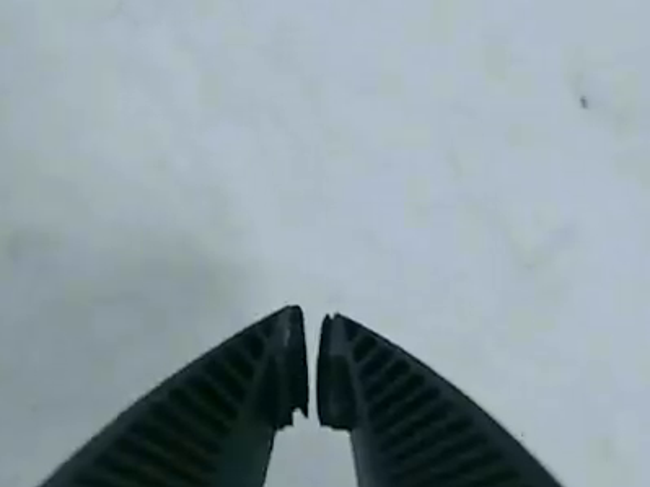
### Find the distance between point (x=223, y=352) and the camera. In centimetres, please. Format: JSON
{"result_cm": 11.6}

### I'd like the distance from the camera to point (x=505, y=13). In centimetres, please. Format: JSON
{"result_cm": 15.3}

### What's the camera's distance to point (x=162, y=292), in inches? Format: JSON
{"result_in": 6.7}

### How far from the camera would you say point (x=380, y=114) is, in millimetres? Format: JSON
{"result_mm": 159}

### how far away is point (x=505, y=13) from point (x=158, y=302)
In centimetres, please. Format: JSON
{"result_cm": 10.0}

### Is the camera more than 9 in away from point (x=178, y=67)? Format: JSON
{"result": false}

